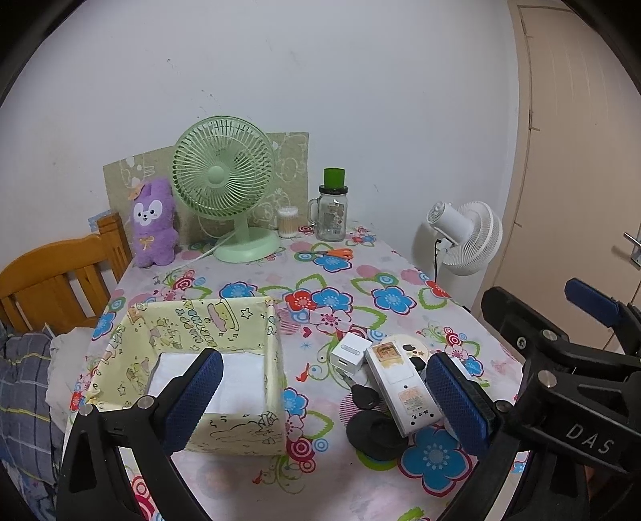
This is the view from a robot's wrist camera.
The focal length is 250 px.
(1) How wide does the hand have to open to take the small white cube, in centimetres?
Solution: ~4.0 cm.
